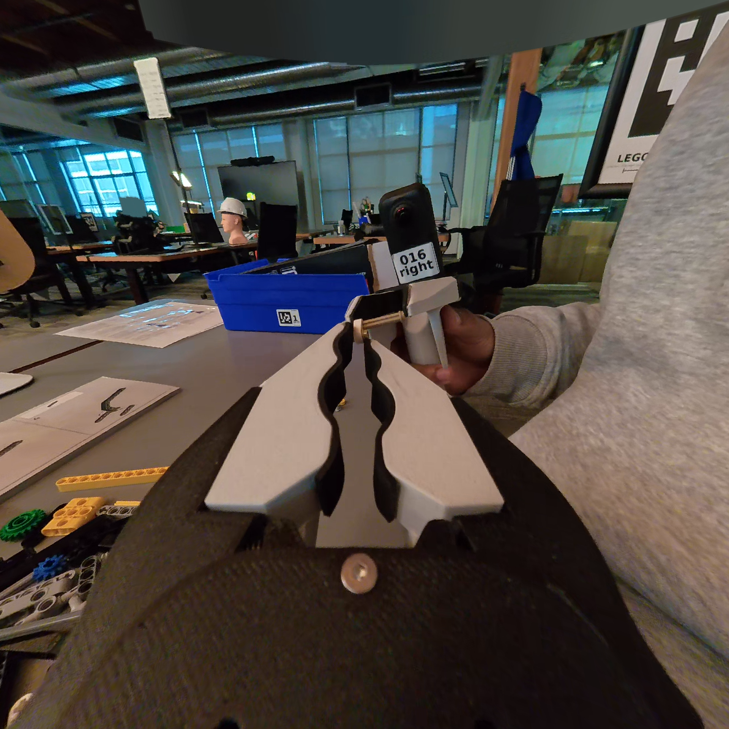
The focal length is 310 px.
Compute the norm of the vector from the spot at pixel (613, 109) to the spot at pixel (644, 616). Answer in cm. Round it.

approx 72cm

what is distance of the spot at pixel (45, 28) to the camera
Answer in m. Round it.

Around 3.68m.

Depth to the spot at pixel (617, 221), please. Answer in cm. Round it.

358cm or so.

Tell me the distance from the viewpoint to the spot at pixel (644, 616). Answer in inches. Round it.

5in from the camera.

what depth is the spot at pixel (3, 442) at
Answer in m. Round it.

I'd say 0.28m.

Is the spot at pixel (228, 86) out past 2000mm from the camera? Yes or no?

yes

